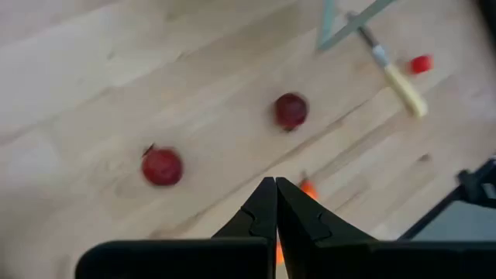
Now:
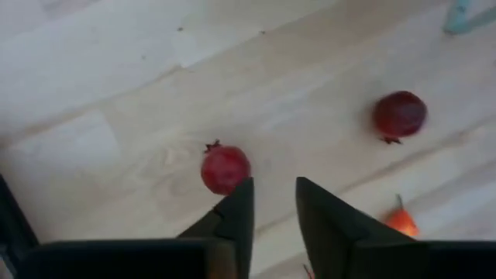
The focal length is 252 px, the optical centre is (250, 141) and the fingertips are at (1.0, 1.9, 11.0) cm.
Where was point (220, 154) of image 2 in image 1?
[157, 155]
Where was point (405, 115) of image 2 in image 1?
[293, 109]
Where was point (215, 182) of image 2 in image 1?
[155, 178]
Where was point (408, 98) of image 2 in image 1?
[291, 98]
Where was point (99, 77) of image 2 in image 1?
[34, 102]
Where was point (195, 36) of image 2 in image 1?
[124, 60]
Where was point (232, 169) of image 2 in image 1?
[169, 165]
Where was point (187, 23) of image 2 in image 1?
[117, 50]
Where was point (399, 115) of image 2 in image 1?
[290, 110]
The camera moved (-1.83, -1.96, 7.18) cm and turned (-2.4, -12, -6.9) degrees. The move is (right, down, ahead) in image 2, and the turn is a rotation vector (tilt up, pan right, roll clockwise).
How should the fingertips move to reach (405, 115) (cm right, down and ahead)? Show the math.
In image 1: (293, 109)
Lens distortion: small
With the camera's turn undone = (293, 109) rotated by (2.4, 12, 6.9) degrees = (355, 105)
Parallax in x = 355 − 405 = -50 px
Pixels from centre = 355 − 250 = 105 px
Depth = (focal length × move right − pixels from centre × move ahead) ÷ parallax = (252 × (-1.83) − 105 × 7.18) ÷ (-50) = (-461.16 − 753.9) ÷ (-50) = -1215.06 ÷ (-50) = 24.3 cm
Right of the camera ≈ 15.2 cm
Down from the camera ≈ -2.6 cm
From the fingertips = (right, down, depth) − fingertips = (15.2, -2.6, 24.3) − (1.0, 1.9, 11.0) = (14.2, -4.5, 13.3) cm
Would closing now pinch that exact spot? no
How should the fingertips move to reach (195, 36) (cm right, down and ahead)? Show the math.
In image 1: (124, 60)
Lens distortion: small
With the camera's turn undone = (124, 60) rotated by (2.4, 12, 6.9) degrees = (193, 44)
Parallax in y = 44 − 36 = 8 px, too small to triangulate
Depth ≈ 25.6 cm
Right of the camera = (x − centre x) × depth ÷ focal length = (195 − 250) × 25.6 ÷ 252 = -5.6 cm
Down from the camera = (y − centre y) × depth ÷ focal length = (36 − 141) × 25.6 ÷ 252 = -10.7 cm
From the fingertips = (right, down, depth) − fingertips = (-5.6, -10.7, 25.6) − (1.0, 1.9, 11.0) = (-6.6, -12.6, 14.6) cm
Would closing now pinch that exact spot? no
